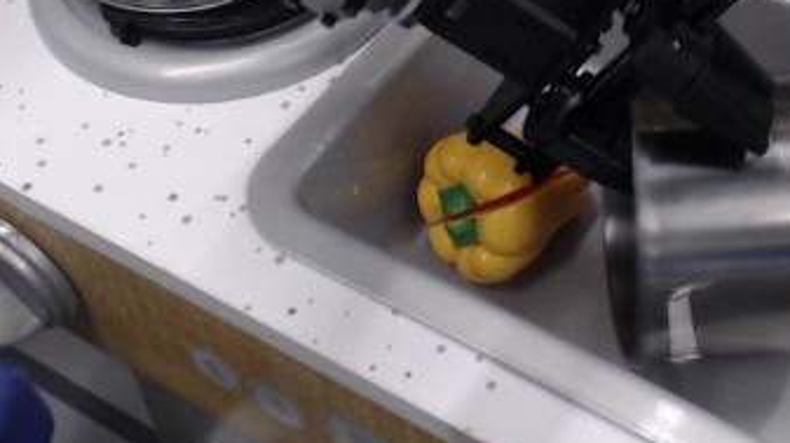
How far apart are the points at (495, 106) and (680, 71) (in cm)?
6.7
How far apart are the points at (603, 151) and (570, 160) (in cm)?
1.0
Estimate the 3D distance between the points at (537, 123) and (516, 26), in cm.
4.3
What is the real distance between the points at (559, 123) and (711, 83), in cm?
5.4
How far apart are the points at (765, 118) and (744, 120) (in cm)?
0.8
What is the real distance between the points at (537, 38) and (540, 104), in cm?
3.9
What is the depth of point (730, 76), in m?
0.421
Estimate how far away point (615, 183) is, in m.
0.432
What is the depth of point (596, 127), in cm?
43.1
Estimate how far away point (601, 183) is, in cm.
43.3
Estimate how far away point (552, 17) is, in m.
0.400
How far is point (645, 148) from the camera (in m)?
0.440
